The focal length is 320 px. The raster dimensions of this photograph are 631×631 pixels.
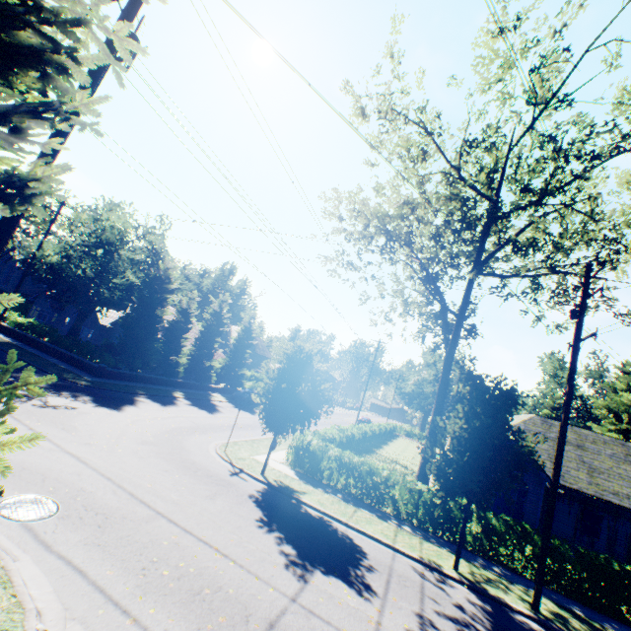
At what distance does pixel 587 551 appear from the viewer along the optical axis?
1220 centimetres

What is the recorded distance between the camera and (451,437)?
1155 cm

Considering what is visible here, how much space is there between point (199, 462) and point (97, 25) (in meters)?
13.6

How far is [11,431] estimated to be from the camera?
11.2 feet

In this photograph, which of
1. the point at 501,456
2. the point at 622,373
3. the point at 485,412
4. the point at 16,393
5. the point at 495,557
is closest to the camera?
the point at 16,393

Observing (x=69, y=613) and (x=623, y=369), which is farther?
(x=623, y=369)

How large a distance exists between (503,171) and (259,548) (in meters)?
17.7

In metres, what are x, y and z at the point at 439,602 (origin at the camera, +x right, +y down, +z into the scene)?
(3.43, 7.96, 8.73)

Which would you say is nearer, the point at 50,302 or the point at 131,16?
the point at 131,16

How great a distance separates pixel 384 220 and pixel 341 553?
654 inches

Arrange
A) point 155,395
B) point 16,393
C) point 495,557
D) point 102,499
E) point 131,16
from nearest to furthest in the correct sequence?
point 16,393 < point 131,16 < point 102,499 < point 495,557 < point 155,395

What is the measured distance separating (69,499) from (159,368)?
22.4 metres

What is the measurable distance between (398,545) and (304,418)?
5699mm

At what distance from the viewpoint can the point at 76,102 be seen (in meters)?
3.52

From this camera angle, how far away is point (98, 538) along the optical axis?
682 centimetres

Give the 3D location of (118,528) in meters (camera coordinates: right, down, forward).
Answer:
(-4.59, 4.98, 7.36)

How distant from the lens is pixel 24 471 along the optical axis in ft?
27.3

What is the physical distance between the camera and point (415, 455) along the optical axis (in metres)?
40.3

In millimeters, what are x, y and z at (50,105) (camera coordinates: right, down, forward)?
(-2550, -2018, 3039)

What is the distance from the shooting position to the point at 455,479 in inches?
445

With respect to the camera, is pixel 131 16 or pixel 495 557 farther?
pixel 495 557

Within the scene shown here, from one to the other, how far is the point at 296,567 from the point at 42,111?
10103 mm

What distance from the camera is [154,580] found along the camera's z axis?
6.18 m
